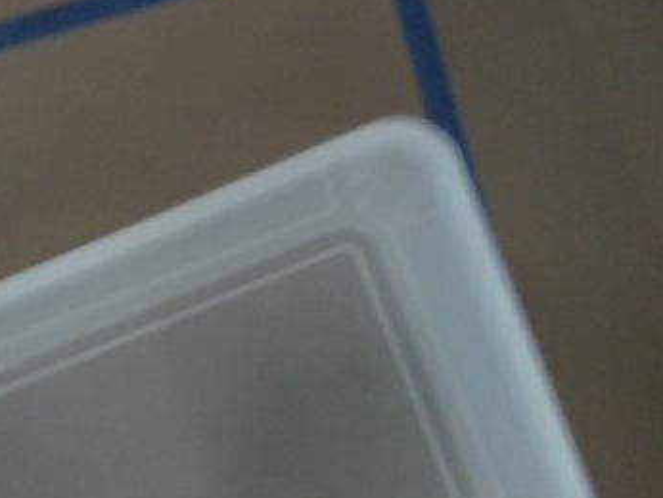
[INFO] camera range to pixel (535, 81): 30.0 centimeters
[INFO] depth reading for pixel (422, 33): 29.8 centimeters
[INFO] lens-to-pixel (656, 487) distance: 29.3 centimeters
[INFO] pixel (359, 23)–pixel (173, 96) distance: 6.7 centimeters
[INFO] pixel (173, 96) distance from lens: 29.4 centimeters
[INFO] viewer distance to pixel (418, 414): 28.9 centimeters
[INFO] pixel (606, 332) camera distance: 29.5 centimeters
